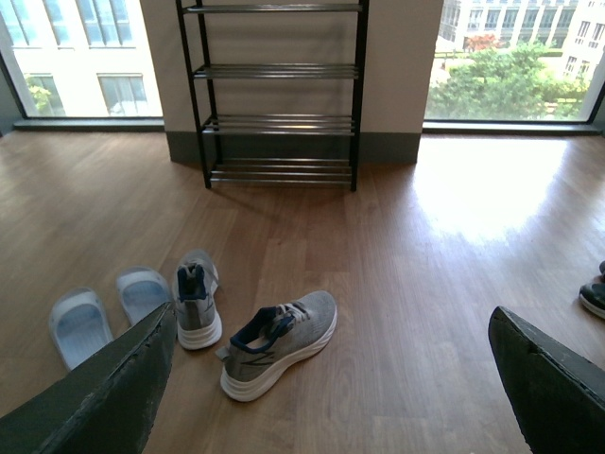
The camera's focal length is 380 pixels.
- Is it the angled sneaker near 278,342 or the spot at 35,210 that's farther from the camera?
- The spot at 35,210.
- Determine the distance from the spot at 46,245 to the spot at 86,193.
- 29.3 centimeters.
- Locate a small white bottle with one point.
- No small white bottle in view.
